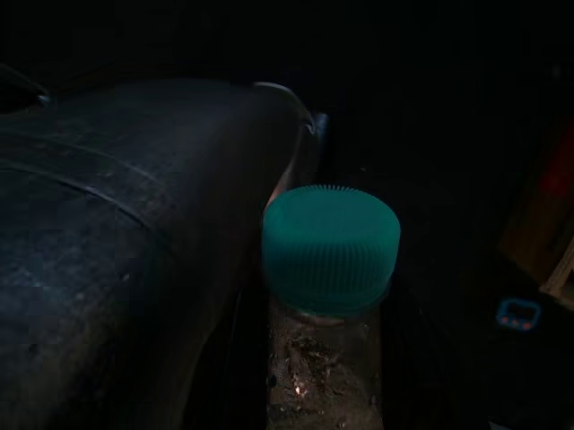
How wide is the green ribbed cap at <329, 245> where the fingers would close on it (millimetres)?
~27 mm

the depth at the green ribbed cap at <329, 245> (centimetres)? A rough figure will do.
~7 cm

